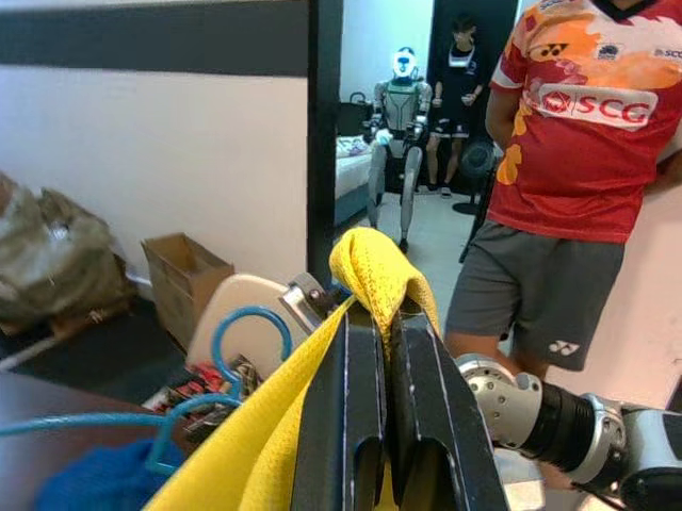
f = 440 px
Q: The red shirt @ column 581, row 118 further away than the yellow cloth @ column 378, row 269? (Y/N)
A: Y
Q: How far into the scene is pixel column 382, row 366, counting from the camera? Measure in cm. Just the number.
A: 7.8
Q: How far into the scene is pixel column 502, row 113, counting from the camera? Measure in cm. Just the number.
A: 111.2
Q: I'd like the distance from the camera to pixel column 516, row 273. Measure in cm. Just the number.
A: 104.7
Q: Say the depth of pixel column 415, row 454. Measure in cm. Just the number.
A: 6.7
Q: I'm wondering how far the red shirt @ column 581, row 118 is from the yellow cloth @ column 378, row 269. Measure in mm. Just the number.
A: 1005
